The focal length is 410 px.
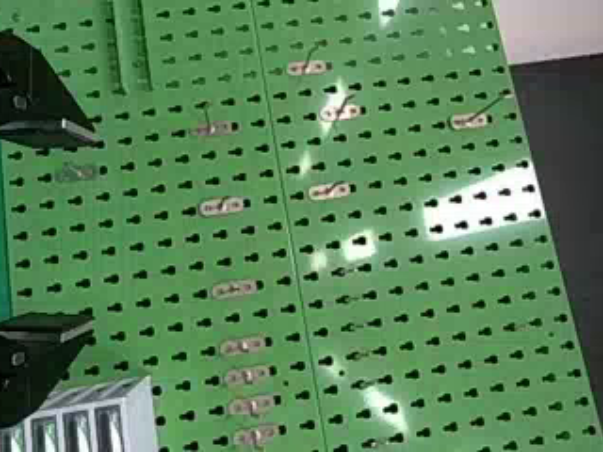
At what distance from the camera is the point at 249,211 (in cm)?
73.6

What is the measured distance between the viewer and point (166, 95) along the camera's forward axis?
747 mm

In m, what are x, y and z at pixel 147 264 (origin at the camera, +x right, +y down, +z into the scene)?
(-0.271, 0.068, 0.695)

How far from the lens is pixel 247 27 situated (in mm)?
794

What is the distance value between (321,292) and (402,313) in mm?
152

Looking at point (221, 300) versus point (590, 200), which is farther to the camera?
point (590, 200)

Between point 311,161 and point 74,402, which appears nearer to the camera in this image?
point 74,402

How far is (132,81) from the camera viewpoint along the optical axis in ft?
2.436

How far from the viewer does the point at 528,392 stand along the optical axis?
76.1 centimetres

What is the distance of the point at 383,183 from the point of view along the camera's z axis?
0.780 m

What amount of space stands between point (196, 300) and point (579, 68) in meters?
0.951

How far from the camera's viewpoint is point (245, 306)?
0.710 m

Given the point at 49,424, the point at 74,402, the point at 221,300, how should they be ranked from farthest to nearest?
the point at 221,300
the point at 74,402
the point at 49,424

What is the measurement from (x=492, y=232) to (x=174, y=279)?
596 mm

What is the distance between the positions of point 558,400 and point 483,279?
0.249 m

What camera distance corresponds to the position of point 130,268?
0.690 meters

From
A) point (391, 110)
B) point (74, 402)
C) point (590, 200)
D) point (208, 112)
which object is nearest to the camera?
point (74, 402)

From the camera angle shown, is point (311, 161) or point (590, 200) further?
point (590, 200)

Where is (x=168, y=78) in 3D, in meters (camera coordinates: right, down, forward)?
(-0.253, -0.281, 0.752)

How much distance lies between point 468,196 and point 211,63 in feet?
1.811

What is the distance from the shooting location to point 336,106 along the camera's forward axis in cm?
79.3

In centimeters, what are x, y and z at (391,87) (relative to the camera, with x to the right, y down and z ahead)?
(17.3, -27.1, 81.5)

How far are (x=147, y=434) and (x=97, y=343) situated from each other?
0.174 metres
